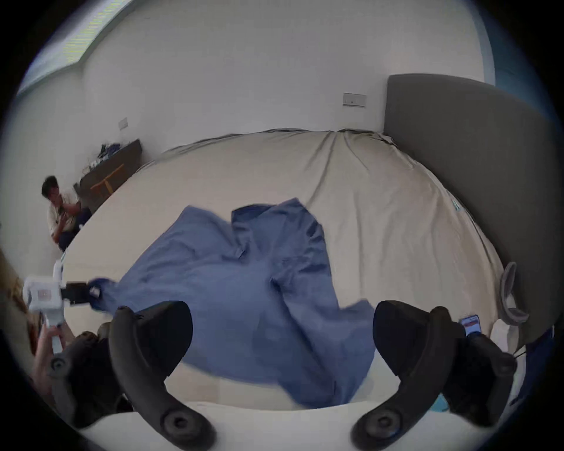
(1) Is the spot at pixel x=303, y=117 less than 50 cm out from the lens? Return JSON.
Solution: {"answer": false}
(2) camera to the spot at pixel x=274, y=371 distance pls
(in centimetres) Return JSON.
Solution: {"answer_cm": 17.8}
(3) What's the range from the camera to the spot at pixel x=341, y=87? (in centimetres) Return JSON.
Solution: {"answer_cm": 86.3}
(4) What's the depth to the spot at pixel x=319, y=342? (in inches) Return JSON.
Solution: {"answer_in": 8.1}
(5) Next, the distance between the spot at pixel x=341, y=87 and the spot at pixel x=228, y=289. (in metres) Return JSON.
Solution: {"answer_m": 1.339}
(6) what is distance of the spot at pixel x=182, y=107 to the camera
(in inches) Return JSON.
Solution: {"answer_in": 39.5}
